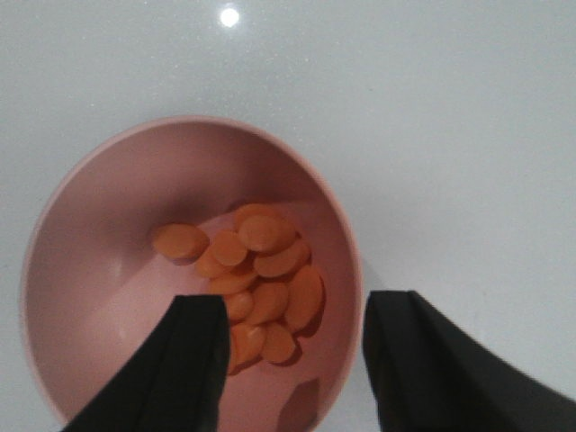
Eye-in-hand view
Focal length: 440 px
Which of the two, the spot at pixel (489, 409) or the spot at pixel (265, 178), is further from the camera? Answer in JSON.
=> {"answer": "spot at pixel (265, 178)"}
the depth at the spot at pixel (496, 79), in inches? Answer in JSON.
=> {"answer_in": 8.6}
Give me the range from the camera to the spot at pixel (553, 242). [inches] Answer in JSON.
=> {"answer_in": 8.2}
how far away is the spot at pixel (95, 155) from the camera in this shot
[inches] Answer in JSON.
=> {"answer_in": 7.1}
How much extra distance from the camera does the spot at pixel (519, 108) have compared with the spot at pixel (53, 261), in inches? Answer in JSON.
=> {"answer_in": 1.3}
